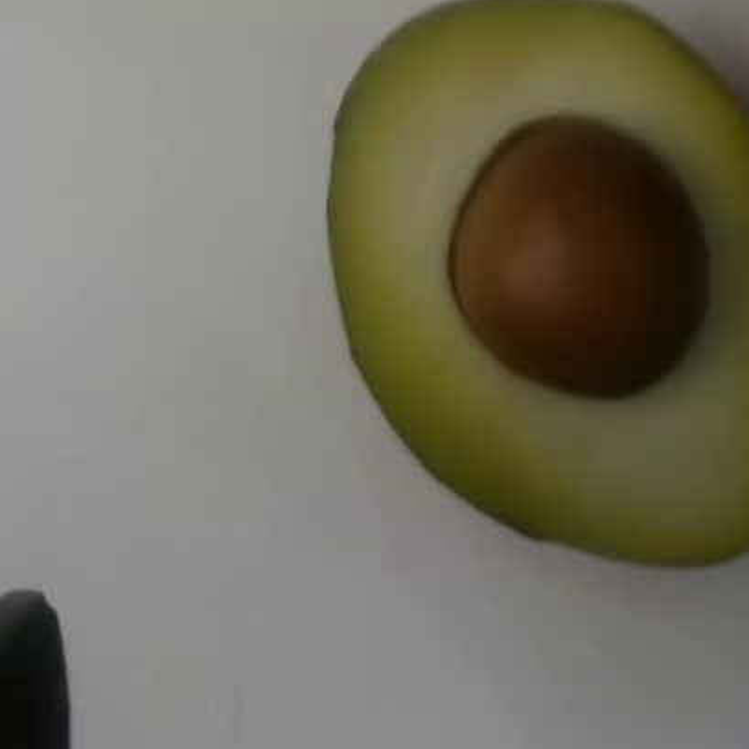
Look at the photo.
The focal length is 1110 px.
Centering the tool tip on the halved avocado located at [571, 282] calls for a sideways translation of 21 millimetres right.
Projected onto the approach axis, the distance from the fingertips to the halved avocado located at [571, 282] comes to 42 millimetres.
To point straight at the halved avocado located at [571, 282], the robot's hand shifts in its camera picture up.
